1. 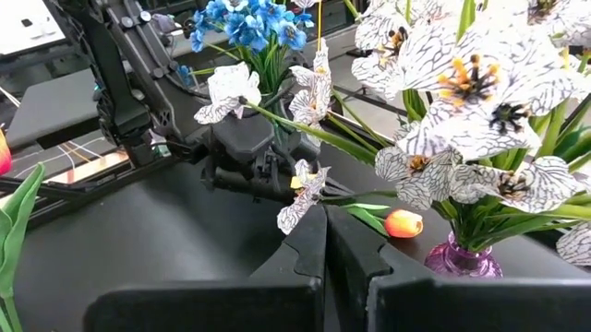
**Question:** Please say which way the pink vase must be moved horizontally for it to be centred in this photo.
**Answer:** left

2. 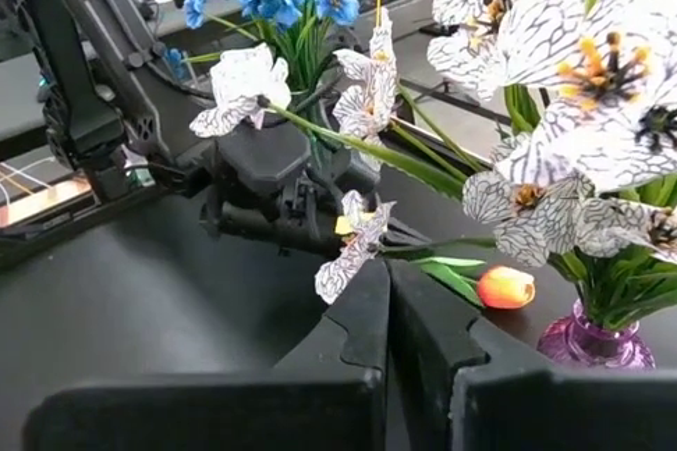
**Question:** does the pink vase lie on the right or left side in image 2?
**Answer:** right

